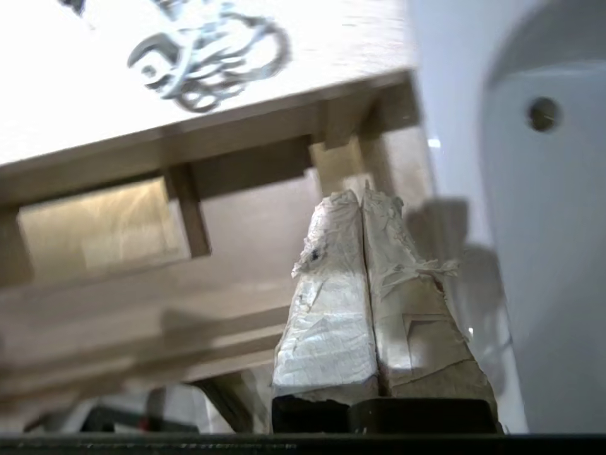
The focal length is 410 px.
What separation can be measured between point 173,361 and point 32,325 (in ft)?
1.08

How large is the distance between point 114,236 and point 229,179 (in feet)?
0.95

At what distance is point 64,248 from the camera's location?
0.91 meters

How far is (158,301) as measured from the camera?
36.15 inches

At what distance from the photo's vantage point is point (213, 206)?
89.3 centimetres

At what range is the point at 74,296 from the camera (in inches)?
36.31

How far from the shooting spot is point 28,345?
3.074 feet

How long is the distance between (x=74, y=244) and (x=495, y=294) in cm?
85.2

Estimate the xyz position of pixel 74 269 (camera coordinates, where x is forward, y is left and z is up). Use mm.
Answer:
(908, 500, -92)

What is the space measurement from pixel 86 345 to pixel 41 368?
10.3 cm

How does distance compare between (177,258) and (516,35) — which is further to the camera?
(177,258)

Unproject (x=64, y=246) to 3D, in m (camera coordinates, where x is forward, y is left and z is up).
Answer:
(0.909, 0.523, -0.043)

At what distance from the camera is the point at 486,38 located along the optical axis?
496mm

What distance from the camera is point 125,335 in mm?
925

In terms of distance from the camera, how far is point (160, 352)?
931mm

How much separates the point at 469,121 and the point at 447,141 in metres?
0.04

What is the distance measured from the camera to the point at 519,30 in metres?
0.50

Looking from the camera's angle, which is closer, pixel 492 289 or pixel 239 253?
pixel 492 289

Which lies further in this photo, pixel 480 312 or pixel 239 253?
pixel 239 253

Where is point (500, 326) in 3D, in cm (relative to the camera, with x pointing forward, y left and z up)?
(51.9, -26.0, -13.1)
